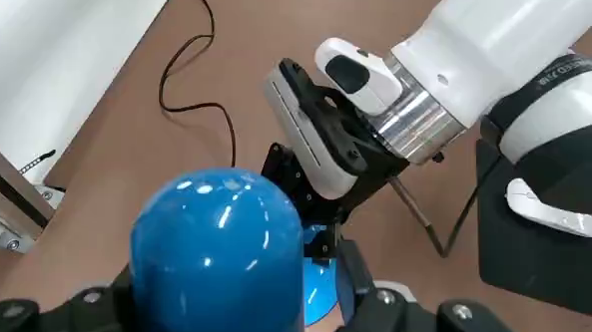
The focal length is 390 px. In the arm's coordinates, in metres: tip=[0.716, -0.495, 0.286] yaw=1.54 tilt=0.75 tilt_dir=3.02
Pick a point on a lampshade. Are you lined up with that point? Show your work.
Lampshade: at (215, 252)
Where the gripper would land if lowered vertically: (254, 252)
Offset right in the image ≈ -0.012 m
Offset up in the image ≈ -0.016 m
Image right, in the arm's axes = (cos(yaw), sin(yaw)) = (cos(1.54), sin(1.54)) = (0.031, 1.000)
Image up, in the arm's axes = (-sin(yaw), cos(yaw)) = (-1.000, 0.031)
Move = offset right · image right + offset up · image up = -0.012 · (0.031, 1.000) + (-0.016) · (-1.000, 0.031) = (0.016, -0.012) m
Goal = tip + move = (0.716, -0.495) + (0.016, -0.012) = (0.732, -0.507) m
Distance to move = √(0.016² + (-0.012)²) = 0.02000 m
Lined up (within 0.02 m)? 0.02000 ≥ 0.02, so no
